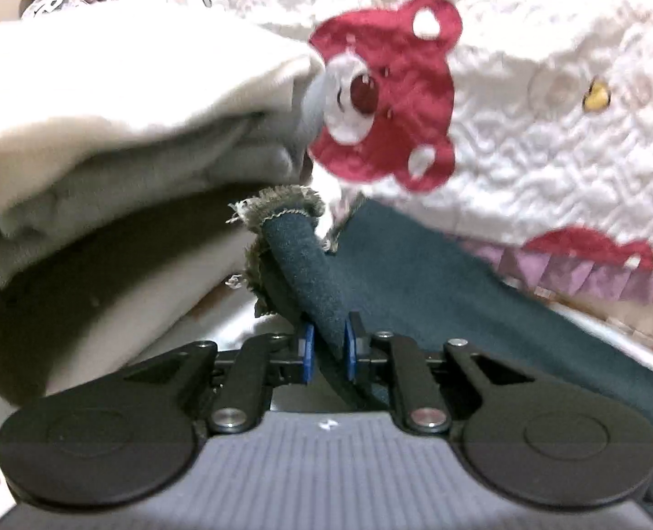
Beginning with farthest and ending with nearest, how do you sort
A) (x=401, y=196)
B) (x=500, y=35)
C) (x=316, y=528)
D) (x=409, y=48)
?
1. (x=401, y=196)
2. (x=409, y=48)
3. (x=500, y=35)
4. (x=316, y=528)

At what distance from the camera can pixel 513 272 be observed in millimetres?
385

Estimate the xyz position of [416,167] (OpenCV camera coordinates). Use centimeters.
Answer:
(11.0, -11.9, 39.9)

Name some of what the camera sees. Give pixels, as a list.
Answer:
- frayed hem (277, 204)
- dark teal denim garment (414, 286)

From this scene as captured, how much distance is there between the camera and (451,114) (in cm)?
35.0

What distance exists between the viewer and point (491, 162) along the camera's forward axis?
35.0cm

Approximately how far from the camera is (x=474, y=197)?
1.236 ft

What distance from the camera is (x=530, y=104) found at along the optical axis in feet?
0.976

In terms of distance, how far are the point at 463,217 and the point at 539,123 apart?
5.85 inches

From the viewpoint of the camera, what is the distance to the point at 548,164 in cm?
31.5

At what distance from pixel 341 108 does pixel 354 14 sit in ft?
0.427

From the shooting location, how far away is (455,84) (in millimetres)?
331

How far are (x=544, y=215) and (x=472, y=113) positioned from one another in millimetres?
145

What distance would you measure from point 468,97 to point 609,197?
0.204 meters

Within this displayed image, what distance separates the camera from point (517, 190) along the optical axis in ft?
1.141

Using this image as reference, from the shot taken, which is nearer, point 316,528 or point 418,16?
point 316,528

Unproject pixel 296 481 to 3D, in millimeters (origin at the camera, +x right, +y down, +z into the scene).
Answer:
(-5, 35, 48)

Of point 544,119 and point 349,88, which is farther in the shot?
point 349,88
